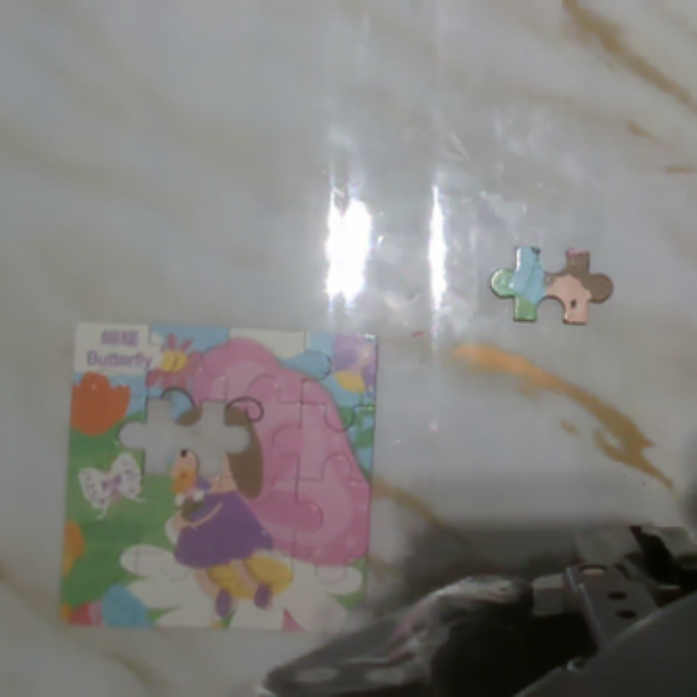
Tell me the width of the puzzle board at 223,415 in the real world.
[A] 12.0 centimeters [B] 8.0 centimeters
A
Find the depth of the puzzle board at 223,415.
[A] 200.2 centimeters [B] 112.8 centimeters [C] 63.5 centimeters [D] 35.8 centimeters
D
